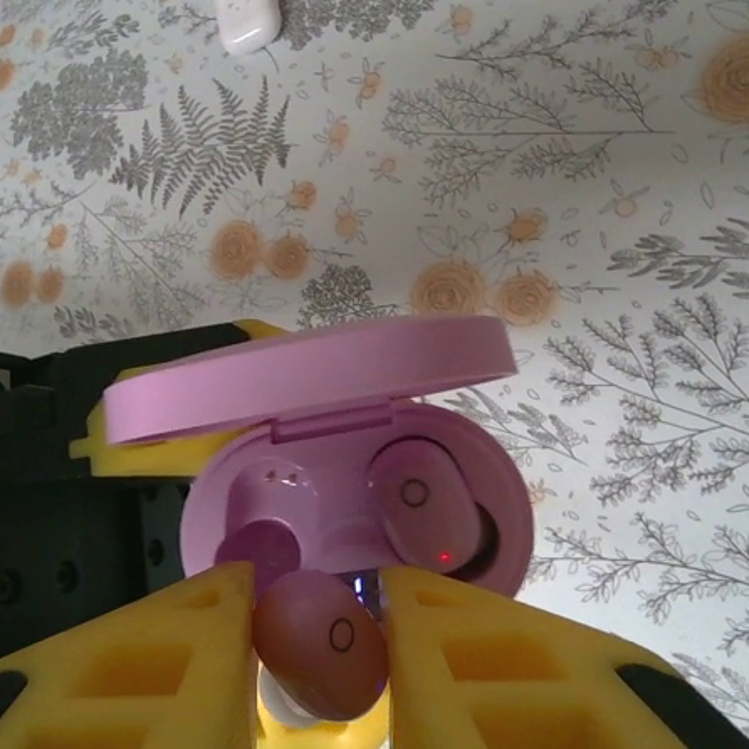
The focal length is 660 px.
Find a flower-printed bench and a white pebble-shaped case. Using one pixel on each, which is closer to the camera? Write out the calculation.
Flower-printed bench: pixel (642, 195), depth ≈ 31.7 cm
White pebble-shaped case: pixel (247, 7), depth ≈ 42.9 cm
Depths: 31.7 < 42.9
Closer to the camera: flower-printed bench
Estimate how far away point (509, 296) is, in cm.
34.1
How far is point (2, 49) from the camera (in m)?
0.590
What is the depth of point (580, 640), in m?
0.067
